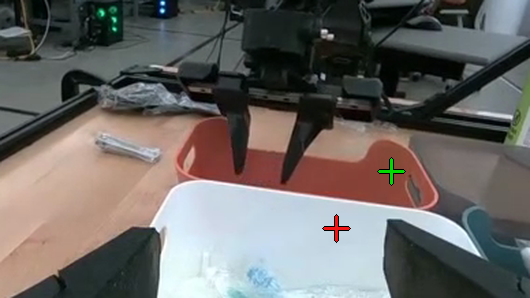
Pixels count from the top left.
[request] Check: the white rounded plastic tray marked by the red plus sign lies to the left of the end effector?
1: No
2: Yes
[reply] 1
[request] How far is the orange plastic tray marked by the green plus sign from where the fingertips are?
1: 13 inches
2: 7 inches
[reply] 1
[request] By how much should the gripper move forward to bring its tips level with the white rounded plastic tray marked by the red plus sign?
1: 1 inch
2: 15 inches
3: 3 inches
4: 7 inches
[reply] 4
